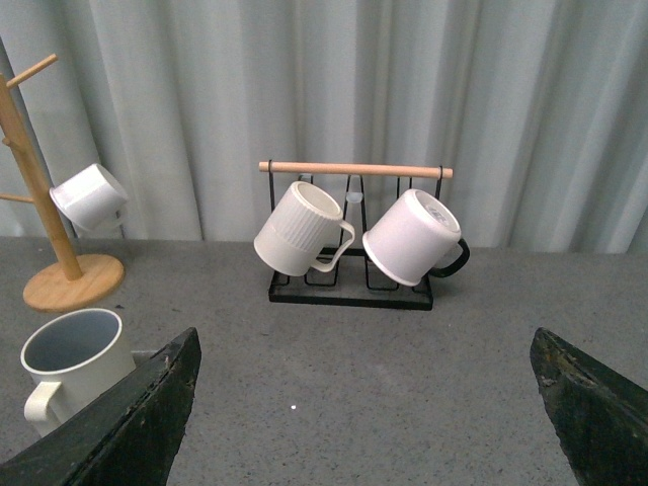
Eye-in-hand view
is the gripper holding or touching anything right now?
no, its fingers are open with nothing between them.
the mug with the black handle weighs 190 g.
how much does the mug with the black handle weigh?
190 g
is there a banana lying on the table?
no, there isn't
Camera distance of point (320, 100) in millimeters?
608 mm.
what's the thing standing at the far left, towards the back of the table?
a wooden mug tree
What depth would a depth sensor at the camera report for the pale pleated curtain seen at (404, 92) in millimeters?
611 mm.
What is the distance between the pale pleated curtain seen at (404, 92) and point (558, 219), measured point to point in millimeters?
335 mm.
Which of point (529, 45) and point (328, 413) is the camera farther from?
Point (529, 45).
